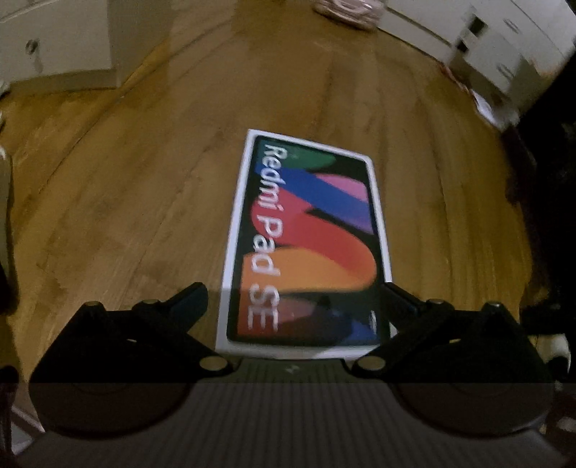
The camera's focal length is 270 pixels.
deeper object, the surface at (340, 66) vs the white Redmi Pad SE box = surface at (340, 66)
